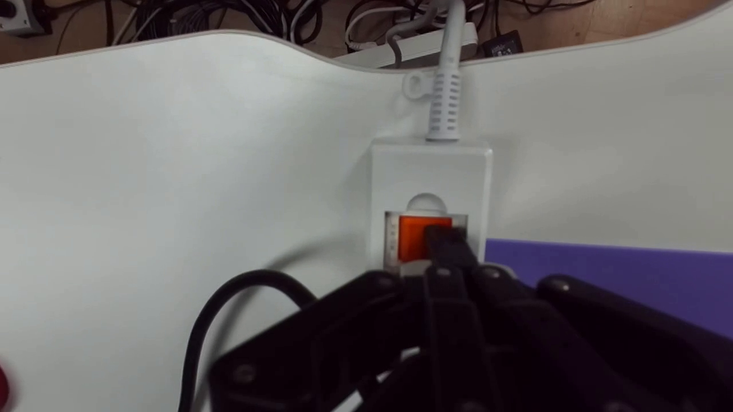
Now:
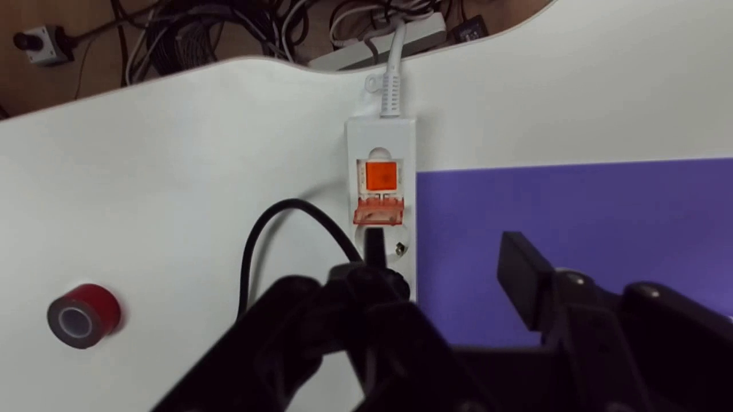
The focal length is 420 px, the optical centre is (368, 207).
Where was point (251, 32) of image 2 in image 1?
[256, 23]
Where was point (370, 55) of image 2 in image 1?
[391, 61]
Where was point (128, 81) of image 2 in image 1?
hidden
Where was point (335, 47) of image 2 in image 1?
[350, 49]
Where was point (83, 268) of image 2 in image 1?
out of view
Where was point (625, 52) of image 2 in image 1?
out of view
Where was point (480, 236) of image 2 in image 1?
hidden
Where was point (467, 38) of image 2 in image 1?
[499, 54]
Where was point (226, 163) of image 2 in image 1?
[179, 192]
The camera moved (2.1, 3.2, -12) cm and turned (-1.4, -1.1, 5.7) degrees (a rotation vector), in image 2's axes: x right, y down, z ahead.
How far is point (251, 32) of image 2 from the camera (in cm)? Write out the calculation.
Match in image 1: (256, 23)
Lens distortion: small
With the camera's turn undone = (256, 23) rotated by (1.4, 1.1, -5.7) degrees = (245, 23)
Disparity in y = 23 - 32 = -9 px, too small to triangulate
Depth ~ 97.5 cm
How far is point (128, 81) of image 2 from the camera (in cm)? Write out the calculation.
Match in image 1: hidden, so can't triangulate
Depth ~ 105.0 cm
